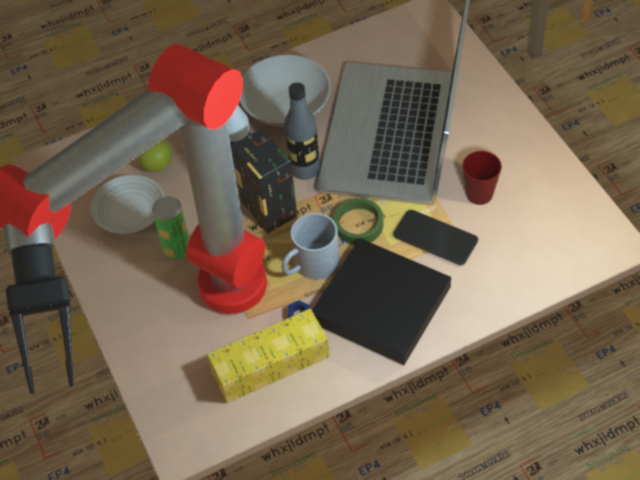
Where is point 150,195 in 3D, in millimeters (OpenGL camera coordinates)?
(-331, 87, -2352)

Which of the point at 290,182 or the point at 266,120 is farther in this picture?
the point at 266,120

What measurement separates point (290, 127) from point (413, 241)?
12.33 inches

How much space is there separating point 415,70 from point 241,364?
2.585ft

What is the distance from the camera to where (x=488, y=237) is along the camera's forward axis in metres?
2.260

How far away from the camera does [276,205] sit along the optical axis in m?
2.242

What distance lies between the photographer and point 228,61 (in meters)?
3.777

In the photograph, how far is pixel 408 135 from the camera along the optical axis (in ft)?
7.859

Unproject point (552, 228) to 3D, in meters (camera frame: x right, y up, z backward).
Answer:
(0.437, 0.022, -2.264)

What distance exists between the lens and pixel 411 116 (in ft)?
7.957

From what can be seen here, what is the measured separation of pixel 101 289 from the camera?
2240 millimetres

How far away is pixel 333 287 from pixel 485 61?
661mm

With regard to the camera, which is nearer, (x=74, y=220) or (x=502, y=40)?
(x=74, y=220)

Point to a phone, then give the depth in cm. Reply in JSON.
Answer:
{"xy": [435, 237], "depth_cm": 225.4}

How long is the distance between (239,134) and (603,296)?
1346 mm

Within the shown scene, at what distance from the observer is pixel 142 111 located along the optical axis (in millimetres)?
1781

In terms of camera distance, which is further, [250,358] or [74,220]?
[74,220]

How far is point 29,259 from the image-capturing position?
1832mm

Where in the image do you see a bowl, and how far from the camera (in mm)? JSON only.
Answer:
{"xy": [125, 204], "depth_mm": 2348}
